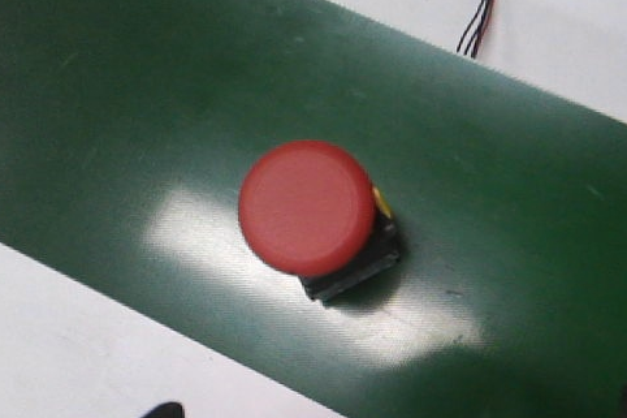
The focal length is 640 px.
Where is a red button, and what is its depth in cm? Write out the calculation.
Pixel: (306, 199)
Edge pixels: (259, 159), (354, 255)
Size in pixels = √((354 − 259)² + (255 − 159)²) = 135 px
Physical size ≈ 3.7 cm
Distance = focal length × physical size ÷ size in pixels = 640 × 3.7 ÷ 135 = 17.5 cm
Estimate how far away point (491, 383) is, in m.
0.23
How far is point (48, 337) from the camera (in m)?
0.32
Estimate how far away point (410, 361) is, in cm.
23.8
